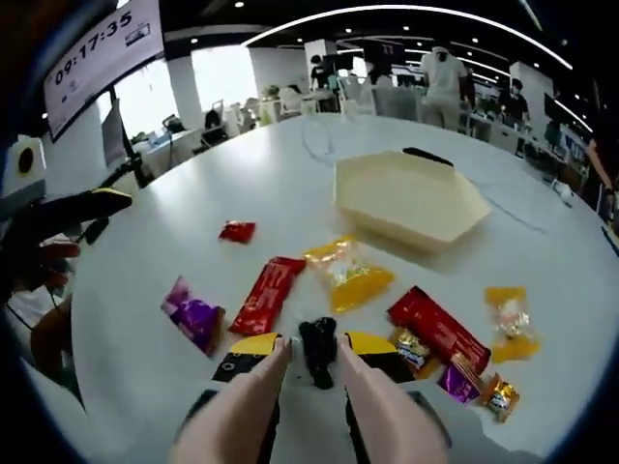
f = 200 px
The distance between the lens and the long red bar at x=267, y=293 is 6.1 in.
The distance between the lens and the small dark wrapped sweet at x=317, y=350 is 4.8 in.
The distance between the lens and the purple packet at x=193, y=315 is 5.4 in.
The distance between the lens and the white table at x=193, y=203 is 12.4 in.
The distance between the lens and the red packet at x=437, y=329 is 4.5 in.
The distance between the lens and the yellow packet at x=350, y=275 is 6.1 in.
